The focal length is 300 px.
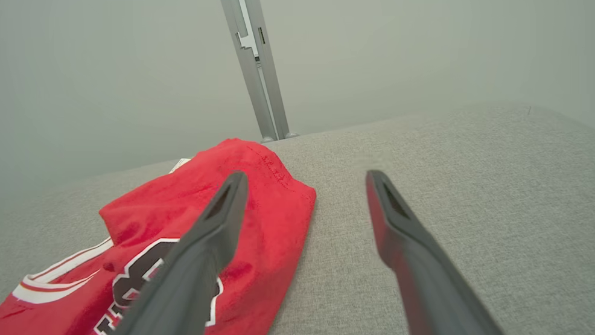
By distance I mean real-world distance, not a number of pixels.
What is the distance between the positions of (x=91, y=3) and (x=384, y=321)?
0.778 metres

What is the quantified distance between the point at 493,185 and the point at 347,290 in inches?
7.12

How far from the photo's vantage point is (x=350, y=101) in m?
0.737

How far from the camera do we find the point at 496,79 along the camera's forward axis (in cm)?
70.9

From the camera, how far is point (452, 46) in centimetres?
66.7

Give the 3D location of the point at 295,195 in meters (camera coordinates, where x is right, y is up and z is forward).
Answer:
(-0.002, -0.028, 0.291)

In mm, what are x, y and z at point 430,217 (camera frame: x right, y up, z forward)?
(118, -44, 264)

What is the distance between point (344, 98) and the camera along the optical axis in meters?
0.732

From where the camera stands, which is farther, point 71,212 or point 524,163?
point 71,212

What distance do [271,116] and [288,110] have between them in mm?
45

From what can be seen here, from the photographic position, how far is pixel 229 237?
0.088 m

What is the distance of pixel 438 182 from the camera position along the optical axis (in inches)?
11.91

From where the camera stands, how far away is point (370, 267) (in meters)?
0.234

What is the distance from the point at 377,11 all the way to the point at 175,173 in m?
0.565

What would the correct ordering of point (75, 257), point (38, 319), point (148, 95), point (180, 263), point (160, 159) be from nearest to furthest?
point (180, 263)
point (38, 319)
point (75, 257)
point (148, 95)
point (160, 159)

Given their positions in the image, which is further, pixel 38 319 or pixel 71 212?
pixel 71 212

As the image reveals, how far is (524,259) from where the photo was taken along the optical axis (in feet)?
0.712

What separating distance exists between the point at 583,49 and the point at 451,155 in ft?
2.140

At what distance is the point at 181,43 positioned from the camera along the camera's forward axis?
651mm

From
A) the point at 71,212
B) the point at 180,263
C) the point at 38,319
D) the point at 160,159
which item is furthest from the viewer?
the point at 160,159

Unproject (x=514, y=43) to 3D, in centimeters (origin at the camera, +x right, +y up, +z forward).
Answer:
(50.0, 28.6, 66.2)

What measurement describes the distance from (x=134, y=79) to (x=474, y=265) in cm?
74.9

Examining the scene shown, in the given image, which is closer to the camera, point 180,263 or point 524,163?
point 180,263
